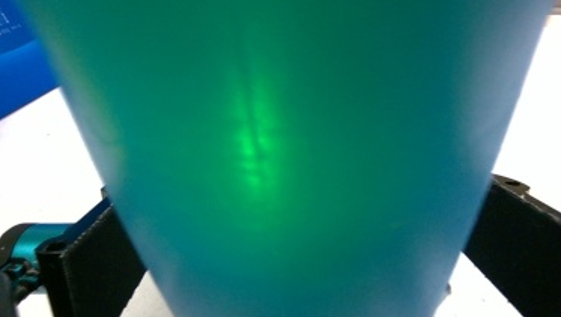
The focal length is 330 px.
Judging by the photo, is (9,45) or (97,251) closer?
(97,251)

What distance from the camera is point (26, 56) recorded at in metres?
0.281

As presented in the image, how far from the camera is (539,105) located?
225mm

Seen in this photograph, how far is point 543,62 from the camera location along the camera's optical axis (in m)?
0.266

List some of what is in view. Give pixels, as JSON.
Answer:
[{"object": "bottle", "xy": [285, 156]}]

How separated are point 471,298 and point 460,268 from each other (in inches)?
0.53

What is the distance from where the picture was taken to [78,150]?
0.763 ft

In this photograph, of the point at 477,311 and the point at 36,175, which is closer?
the point at 477,311

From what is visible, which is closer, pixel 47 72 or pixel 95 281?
pixel 95 281

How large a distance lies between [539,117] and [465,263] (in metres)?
0.133

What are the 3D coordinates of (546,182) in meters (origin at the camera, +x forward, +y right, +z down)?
(0.177, 0.142, 0.013)

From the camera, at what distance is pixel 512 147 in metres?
0.198

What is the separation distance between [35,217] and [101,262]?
6.27 inches

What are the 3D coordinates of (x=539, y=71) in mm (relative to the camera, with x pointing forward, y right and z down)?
(257, 200, -67)

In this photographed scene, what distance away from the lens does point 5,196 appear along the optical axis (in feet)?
0.671

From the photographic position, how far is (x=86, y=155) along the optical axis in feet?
0.748

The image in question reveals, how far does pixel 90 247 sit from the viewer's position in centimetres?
6.8

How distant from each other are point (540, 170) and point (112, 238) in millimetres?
213
